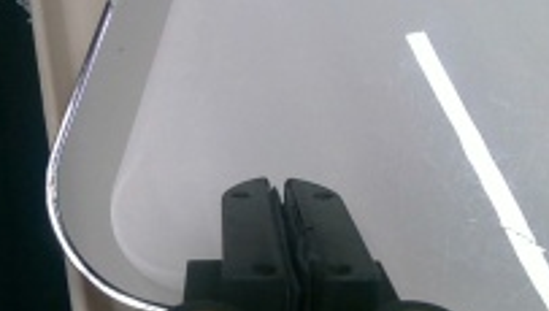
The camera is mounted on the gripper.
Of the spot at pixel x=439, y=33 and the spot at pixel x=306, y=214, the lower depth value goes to the spot at pixel x=306, y=214.
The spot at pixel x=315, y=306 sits 78 mm from the camera.
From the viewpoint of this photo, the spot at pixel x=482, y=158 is 141 mm away.
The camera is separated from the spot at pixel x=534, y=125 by 145 mm.
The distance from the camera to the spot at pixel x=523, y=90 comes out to 151 mm.
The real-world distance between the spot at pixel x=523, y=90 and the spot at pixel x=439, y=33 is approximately 27 mm.
